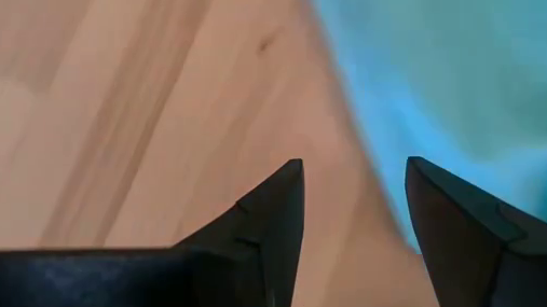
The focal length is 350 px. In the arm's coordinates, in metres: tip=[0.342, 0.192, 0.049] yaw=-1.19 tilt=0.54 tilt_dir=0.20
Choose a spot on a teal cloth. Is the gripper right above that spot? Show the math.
Teal cloth: at (495, 27)
Spot straight below the gripper: (333, 180)
Error right in the picture ≈ 0.082 m
Error up in the picture ≈ 0.075 m
Picture right, in the arm's axes = (cos(yaw), sin(yaw)) = (cos(-1.19), sin(-1.19)) = (0.372, -0.928)
Picture up, in the arm's axes = (-sin(yaw), cos(yaw)) = (0.928, 0.372)
Move = error right × picture right + error up × picture up = 0.082 × (0.372, -0.928) + 0.075 × (0.928, 0.372) = (0.100, -0.048) m
New position = tip + move = (0.342, 0.192) + (0.100, -0.048) = (0.442, 0.144) m
Distance to move = √(0.100² + (-0.048)²) = 0.111 m
Lined up (within 0.02 m)? 0.111 ≥ 0.02, so no
